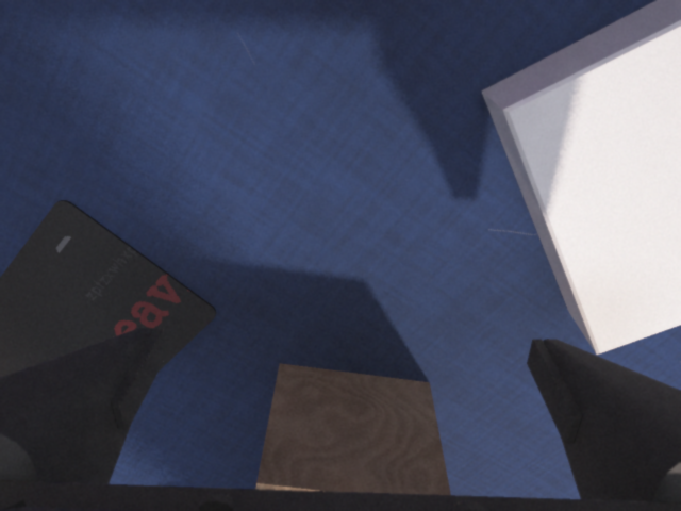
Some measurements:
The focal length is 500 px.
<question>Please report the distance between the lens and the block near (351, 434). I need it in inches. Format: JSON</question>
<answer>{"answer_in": 5.5}</answer>
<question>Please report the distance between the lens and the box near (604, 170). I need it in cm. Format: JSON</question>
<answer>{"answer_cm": 10.7}</answer>
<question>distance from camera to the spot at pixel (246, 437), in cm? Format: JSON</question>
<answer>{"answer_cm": 17.9}</answer>
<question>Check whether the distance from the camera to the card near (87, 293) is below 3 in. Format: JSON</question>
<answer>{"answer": false}</answer>
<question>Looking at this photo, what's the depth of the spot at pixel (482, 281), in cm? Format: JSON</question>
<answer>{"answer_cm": 14.5}</answer>
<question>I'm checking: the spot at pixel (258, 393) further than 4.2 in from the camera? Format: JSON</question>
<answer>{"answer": true}</answer>
